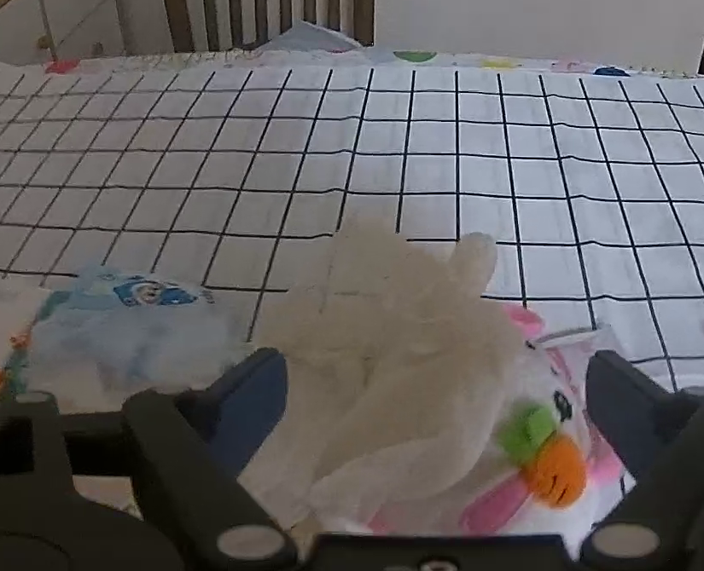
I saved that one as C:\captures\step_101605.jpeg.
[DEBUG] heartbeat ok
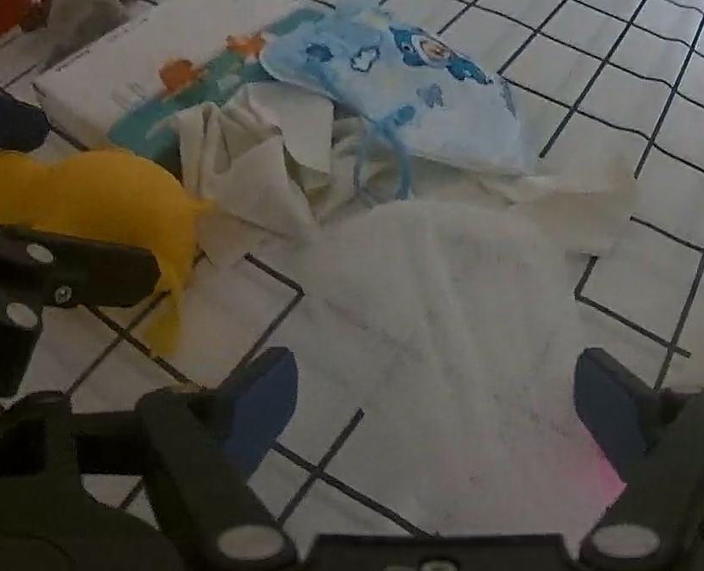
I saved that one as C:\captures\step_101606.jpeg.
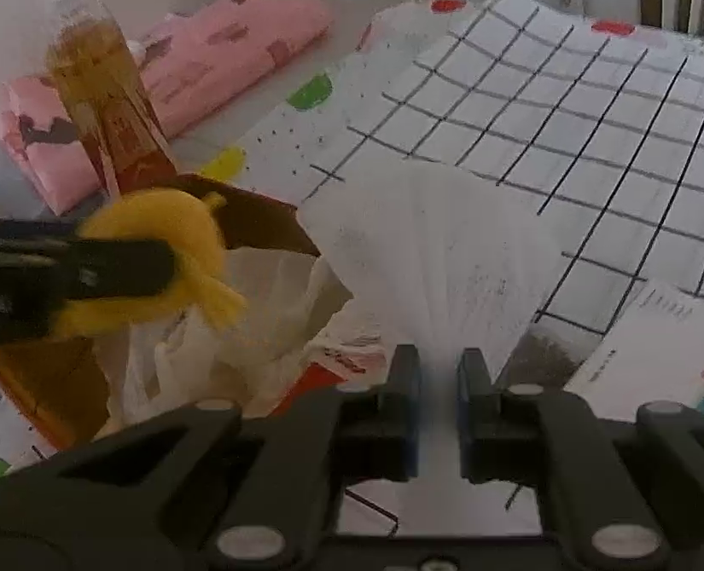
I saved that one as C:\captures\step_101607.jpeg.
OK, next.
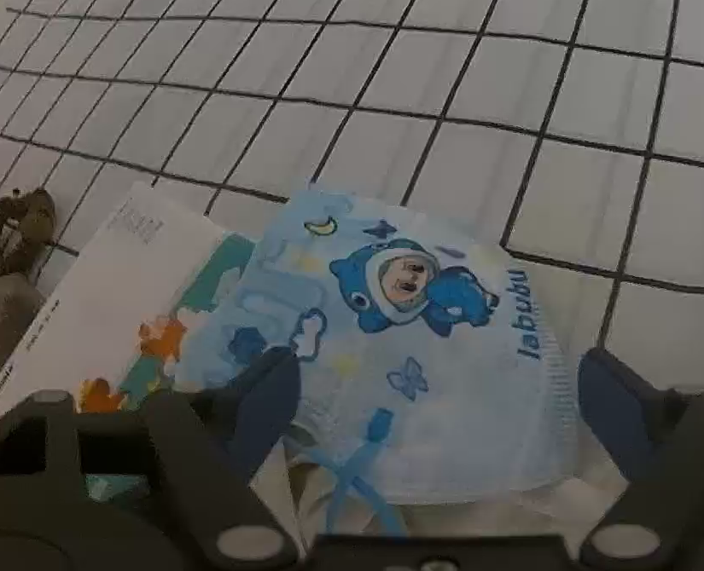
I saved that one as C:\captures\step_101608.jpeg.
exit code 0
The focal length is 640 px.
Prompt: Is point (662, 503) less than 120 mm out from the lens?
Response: Yes.

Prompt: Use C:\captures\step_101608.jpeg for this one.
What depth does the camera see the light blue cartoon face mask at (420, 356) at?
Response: About 171 mm.

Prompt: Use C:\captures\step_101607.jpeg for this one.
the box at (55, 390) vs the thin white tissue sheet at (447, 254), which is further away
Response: The box.

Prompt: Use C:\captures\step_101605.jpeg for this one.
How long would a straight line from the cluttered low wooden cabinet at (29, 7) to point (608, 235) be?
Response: About 942 mm.

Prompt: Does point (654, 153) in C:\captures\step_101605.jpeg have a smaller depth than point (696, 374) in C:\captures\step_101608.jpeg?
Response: No.

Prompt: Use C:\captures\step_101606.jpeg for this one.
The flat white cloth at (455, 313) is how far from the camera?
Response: About 203 mm.

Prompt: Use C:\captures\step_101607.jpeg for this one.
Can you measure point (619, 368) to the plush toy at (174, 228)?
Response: About 209 mm.

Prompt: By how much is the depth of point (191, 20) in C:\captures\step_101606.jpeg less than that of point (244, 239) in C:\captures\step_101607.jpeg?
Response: 147 mm.

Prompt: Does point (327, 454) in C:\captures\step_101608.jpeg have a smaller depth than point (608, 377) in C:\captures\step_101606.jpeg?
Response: No.

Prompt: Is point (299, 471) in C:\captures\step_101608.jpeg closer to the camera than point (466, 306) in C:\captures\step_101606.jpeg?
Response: Yes.

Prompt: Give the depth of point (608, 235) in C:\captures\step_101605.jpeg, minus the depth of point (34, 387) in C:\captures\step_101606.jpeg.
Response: 200 mm.

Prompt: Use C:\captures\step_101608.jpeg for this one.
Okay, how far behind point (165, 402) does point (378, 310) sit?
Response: About 84 mm.

